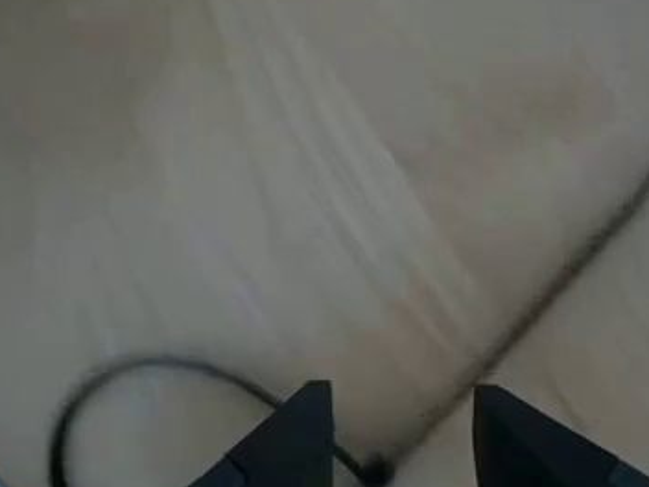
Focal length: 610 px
To avoid crossing, the arm entering from the image's left edge should take which object, the ziptie at (600,242) or the strip at (380,471)?
The strip
Suppose something hits the ziptie at (600,242) on the side opposite the strip at (380,471). Does the ziptie at (600,242) move right or left in the image?
Left
